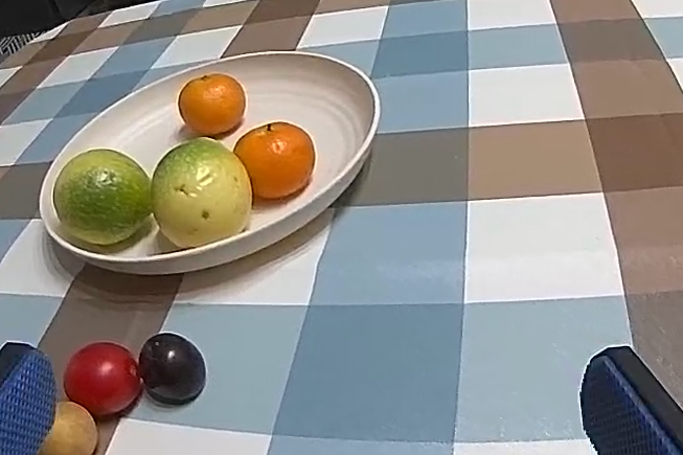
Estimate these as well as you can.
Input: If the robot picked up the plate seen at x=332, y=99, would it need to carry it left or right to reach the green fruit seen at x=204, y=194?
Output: left
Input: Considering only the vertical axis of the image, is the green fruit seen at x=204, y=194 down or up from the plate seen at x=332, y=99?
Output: down
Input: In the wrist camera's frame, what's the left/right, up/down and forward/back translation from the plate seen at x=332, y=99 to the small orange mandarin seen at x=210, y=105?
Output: left: 2.8 inches, down: 0.1 inches, back: 0.4 inches
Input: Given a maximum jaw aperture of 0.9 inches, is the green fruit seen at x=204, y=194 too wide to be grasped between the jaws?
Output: yes
